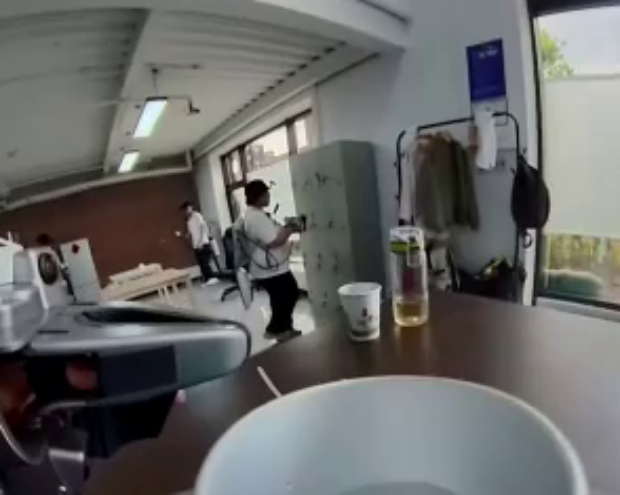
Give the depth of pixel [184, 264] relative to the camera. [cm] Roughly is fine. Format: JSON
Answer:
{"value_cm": 698}
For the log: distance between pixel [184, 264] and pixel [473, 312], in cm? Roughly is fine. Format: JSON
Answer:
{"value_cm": 710}
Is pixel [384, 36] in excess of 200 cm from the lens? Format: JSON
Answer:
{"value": true}
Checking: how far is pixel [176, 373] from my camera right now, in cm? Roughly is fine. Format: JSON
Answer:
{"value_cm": 15}
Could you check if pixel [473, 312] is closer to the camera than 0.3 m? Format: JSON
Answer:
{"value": false}
